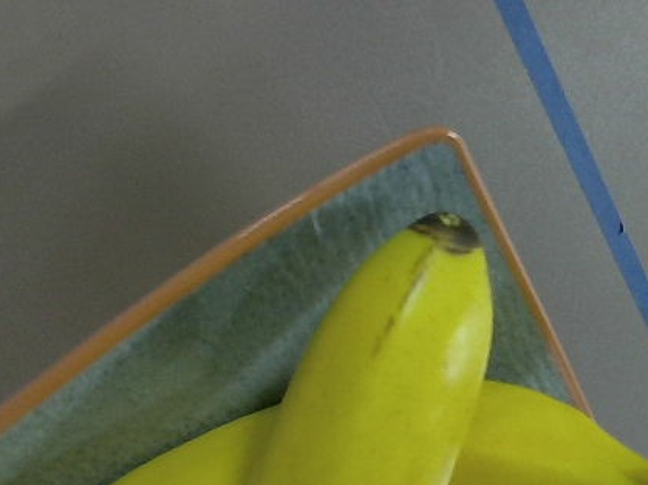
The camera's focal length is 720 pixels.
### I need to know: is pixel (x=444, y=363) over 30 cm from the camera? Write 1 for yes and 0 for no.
0

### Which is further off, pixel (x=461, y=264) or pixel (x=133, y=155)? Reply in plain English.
Probably pixel (x=133, y=155).

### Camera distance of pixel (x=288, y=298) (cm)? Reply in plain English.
17.2 cm or so.

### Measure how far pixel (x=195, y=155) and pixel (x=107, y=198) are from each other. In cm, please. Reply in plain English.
2.8 cm or so.

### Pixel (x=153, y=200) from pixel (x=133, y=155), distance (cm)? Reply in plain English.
Estimated: 1.4 cm.

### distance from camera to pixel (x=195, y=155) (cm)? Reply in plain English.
Maybe 21.1 cm.

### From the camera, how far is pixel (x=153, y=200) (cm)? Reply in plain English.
Depth: 20.9 cm.

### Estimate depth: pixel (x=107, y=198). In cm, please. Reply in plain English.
Roughly 20.4 cm from the viewpoint.

